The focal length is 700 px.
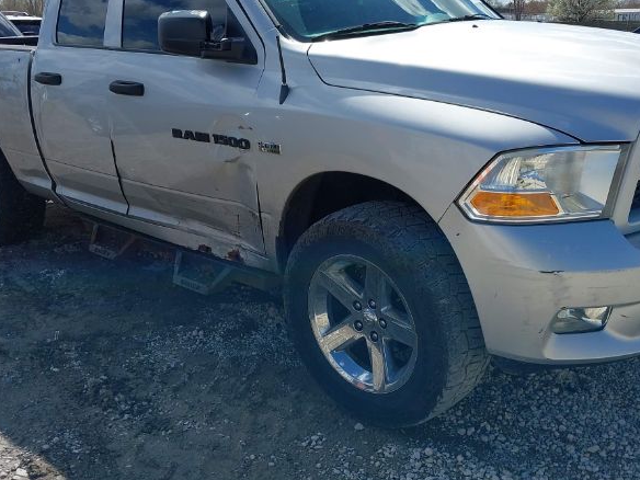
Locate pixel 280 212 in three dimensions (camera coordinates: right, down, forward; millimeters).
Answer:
(-171, -122, 3023)

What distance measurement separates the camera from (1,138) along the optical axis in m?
4.81

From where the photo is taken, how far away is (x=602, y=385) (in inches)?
123

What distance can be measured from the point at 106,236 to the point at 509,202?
324 centimetres

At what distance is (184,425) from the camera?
3.07 m

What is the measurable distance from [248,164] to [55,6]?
6.96 feet

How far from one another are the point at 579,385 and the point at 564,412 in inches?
9.0

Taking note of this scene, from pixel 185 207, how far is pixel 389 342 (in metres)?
1.33

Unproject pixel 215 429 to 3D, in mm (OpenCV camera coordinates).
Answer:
(-441, 799, 3033)

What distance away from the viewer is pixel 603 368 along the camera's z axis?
3260 mm

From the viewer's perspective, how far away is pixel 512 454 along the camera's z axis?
2743mm

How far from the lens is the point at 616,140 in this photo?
2.20 m

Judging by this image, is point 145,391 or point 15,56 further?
point 15,56

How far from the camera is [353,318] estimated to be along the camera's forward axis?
2853mm

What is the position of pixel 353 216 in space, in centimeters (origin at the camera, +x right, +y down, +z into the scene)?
(13, -9, 267)

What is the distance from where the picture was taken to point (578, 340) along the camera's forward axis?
91.6 inches

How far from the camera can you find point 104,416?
10.4ft

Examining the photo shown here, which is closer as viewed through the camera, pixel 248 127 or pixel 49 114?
pixel 248 127

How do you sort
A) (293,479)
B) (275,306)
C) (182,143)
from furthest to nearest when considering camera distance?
(275,306)
(182,143)
(293,479)

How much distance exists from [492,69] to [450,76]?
0.15m

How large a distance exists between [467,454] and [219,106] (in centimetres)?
179

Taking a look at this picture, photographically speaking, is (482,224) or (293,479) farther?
(293,479)

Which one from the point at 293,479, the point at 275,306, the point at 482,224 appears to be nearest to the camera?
the point at 482,224
